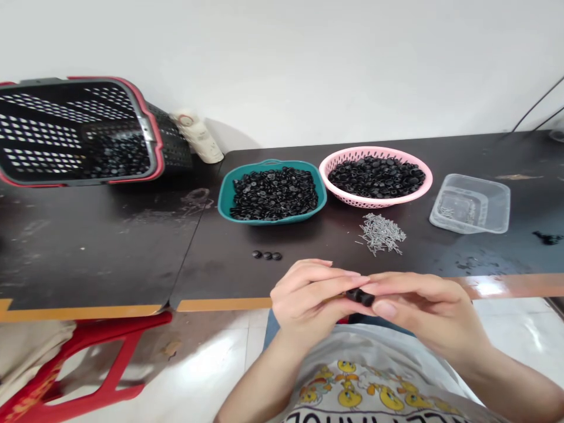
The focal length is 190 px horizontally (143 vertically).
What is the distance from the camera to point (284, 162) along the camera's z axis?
447mm

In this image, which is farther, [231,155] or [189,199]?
[231,155]

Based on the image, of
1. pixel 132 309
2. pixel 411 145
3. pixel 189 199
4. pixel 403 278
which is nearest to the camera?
pixel 403 278

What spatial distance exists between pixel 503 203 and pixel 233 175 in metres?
0.564

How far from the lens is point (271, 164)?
17.75 inches

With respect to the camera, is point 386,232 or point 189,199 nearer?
point 386,232

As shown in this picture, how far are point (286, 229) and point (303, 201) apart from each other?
0.093 metres

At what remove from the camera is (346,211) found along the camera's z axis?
16.76 inches

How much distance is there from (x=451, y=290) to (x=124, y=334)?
1.150 metres

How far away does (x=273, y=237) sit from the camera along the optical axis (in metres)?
0.413

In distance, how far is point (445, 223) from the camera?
34.9 centimetres

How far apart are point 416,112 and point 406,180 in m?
0.443

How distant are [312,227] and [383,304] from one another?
0.290 meters

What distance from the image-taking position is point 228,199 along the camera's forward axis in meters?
0.411

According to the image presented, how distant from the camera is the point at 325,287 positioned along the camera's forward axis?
0.147m

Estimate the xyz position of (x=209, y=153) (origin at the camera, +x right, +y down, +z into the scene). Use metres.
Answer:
(-0.213, -0.226, 0.578)

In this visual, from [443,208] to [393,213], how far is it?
11.8 centimetres

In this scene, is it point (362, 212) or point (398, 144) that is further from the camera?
point (398, 144)

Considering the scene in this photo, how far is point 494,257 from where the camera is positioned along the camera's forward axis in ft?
1.009

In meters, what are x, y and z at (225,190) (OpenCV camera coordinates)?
(-0.119, -0.060, 0.412)

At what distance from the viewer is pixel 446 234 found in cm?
35.0

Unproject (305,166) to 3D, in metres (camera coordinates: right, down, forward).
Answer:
(0.056, -0.140, 0.434)

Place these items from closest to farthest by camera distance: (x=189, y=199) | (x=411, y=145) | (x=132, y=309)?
1. (x=132, y=309)
2. (x=189, y=199)
3. (x=411, y=145)
